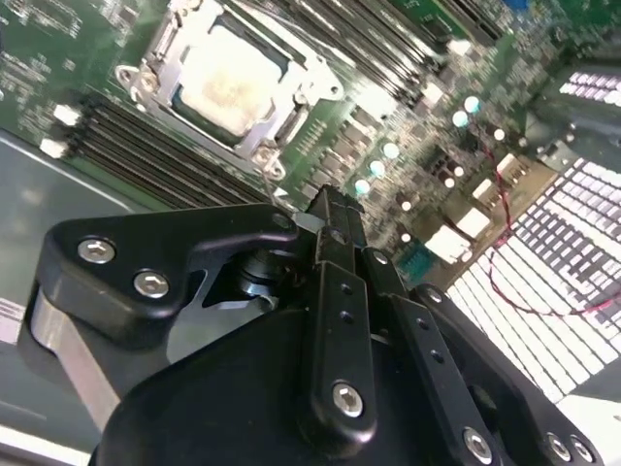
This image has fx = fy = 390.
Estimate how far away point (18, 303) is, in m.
0.141
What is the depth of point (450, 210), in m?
0.230
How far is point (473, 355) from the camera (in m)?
0.098
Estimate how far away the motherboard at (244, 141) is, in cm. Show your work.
Actual span ~ 28.5 cm
Endpoints: (26, 141), (533, 141)
Apparent span = 533 - 26 = 507 px
Distance = focal length * actual span / apparent span = 390 * 28.5 / 507 = 21.9 cm
